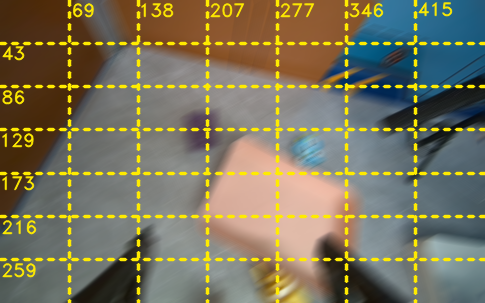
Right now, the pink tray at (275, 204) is 0.266 metres from the gripper tips.
